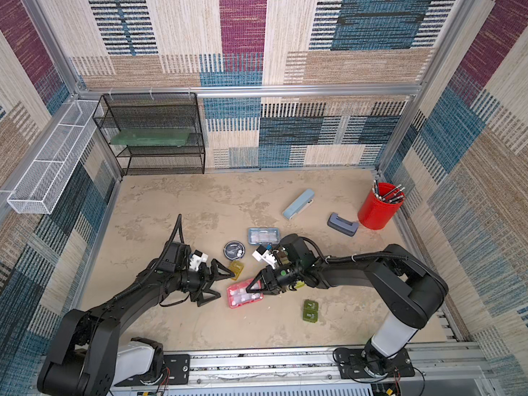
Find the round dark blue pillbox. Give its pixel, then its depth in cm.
(234, 250), 97.2 cm
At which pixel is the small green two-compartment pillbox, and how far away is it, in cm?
(310, 314), 82.1 cm
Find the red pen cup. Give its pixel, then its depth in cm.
(383, 203), 91.7 cm
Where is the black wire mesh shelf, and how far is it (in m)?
(156, 133), 1.100 m
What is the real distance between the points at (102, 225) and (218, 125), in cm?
62.0
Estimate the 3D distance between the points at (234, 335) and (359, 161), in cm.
92.2
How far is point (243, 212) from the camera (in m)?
1.087
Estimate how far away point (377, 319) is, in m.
0.836
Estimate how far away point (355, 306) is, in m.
0.859
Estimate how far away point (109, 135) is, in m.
1.105
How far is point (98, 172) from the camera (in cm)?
111.5
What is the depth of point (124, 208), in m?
1.118
